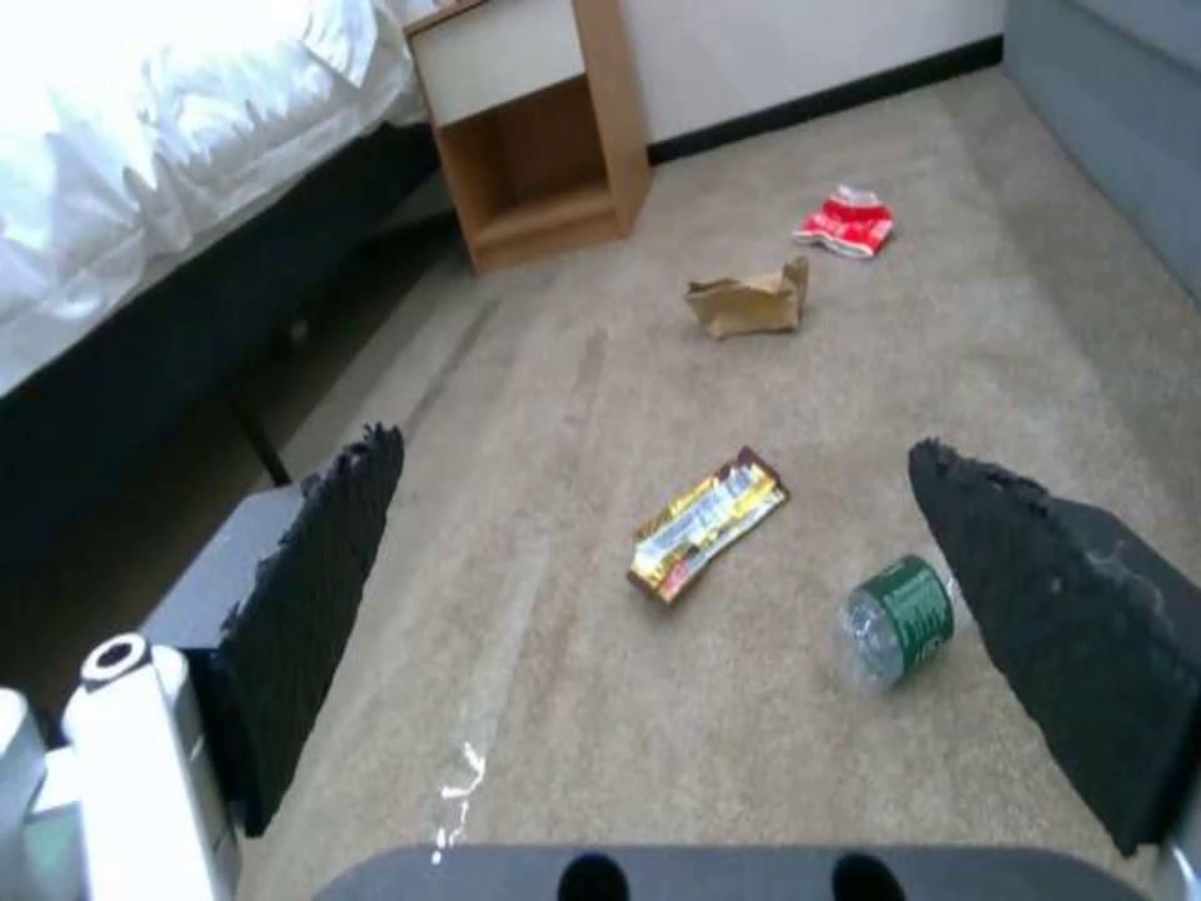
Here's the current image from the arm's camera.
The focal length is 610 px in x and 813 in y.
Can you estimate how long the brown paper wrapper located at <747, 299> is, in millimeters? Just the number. 167
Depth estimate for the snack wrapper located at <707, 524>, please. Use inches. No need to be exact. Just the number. 26
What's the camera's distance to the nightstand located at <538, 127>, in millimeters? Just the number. 1626
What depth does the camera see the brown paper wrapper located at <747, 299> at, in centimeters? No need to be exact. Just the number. 91
